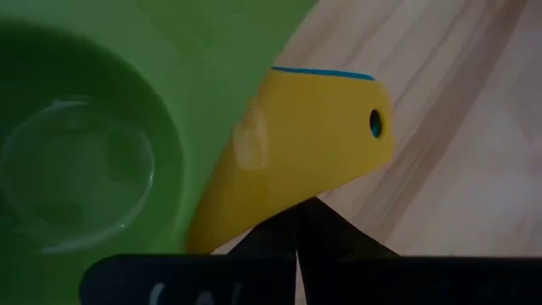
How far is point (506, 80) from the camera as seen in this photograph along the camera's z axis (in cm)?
19.7

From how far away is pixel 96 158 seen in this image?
11.4 cm

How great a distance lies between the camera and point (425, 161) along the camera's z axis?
0.172 meters

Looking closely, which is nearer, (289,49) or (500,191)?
(289,49)

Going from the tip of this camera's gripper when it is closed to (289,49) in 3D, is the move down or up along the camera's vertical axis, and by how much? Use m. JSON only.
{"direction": "up", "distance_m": 0.072}

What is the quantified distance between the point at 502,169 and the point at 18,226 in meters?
0.282

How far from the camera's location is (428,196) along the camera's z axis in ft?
0.571

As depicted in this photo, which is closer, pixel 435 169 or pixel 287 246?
pixel 287 246

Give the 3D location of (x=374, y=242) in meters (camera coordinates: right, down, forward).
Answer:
(0.024, 0.021, 0.065)

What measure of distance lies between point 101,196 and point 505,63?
267 mm

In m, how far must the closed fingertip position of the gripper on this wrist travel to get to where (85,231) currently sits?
0.088

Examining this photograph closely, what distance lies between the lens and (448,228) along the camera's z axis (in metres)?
0.180

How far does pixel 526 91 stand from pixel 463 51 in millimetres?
71

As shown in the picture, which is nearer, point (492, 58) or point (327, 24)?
point (327, 24)

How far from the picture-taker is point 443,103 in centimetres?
17.7

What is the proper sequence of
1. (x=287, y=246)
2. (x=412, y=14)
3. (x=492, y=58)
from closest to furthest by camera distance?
(x=287, y=246), (x=412, y=14), (x=492, y=58)

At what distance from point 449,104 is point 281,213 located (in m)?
0.158

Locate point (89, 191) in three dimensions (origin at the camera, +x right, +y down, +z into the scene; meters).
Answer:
(-0.076, 0.015, 0.113)

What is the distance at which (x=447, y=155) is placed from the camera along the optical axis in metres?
0.179

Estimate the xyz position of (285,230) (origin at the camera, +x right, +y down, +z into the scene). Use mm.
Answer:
(3, 19, 70)

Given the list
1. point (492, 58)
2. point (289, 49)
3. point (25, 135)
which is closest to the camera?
point (25, 135)

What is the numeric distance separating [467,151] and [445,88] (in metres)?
0.047

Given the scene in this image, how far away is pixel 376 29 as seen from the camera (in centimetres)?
15.8

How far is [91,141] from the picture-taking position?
11.4 centimetres

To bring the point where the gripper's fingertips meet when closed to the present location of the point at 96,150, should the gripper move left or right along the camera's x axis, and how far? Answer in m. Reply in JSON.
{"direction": "left", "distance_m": 0.084}

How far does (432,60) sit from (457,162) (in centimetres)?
6.9

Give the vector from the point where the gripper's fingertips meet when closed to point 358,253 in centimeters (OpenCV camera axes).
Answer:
(0.8, 0.2, -5.1)
